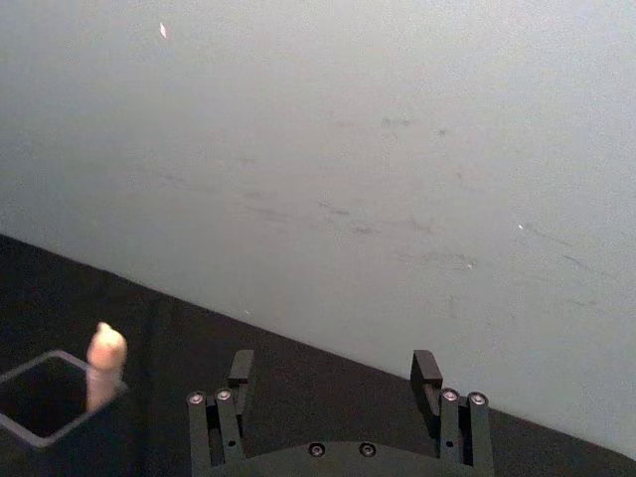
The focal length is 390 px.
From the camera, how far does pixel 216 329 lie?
507mm

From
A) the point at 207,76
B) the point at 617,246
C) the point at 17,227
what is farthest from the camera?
the point at 17,227

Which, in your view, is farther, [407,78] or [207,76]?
[207,76]

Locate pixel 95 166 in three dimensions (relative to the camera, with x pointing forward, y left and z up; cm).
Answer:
(58.3, 32.9, 10.9)

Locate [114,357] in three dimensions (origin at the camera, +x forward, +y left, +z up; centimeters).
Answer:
(20.2, 10.4, -6.2)

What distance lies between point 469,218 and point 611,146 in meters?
0.130

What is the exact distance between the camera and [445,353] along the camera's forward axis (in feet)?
1.454

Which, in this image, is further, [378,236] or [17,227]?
[17,227]

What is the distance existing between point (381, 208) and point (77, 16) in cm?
48.5

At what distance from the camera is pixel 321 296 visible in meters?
0.487

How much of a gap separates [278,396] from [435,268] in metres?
0.217

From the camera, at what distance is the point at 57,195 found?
2.079 feet

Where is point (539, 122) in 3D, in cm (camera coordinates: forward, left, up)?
(35.0, -20.1, 10.5)

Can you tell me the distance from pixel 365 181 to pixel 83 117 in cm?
43.1

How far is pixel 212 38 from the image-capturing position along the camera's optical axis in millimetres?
454

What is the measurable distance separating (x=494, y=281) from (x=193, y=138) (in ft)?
1.297

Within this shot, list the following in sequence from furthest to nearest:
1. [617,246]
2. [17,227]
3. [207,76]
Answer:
[17,227], [207,76], [617,246]

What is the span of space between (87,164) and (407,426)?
0.567 m

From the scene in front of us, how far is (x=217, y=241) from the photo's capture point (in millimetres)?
529

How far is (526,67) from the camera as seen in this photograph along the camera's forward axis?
34.2 cm

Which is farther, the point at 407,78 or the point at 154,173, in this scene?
the point at 154,173

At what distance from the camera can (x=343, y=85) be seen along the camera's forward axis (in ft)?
1.342

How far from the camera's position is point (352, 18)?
388 millimetres
